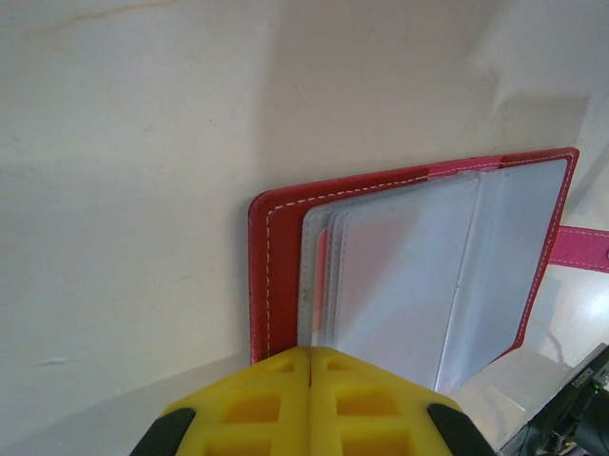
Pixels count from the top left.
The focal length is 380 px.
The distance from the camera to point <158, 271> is 73 millimeters.
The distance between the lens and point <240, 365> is 94 millimeters.
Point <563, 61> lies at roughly 141 millimeters from the camera.
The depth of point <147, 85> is 61 millimeters.
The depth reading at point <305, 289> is 89 millimeters.
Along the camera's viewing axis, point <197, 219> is 74 millimeters out.
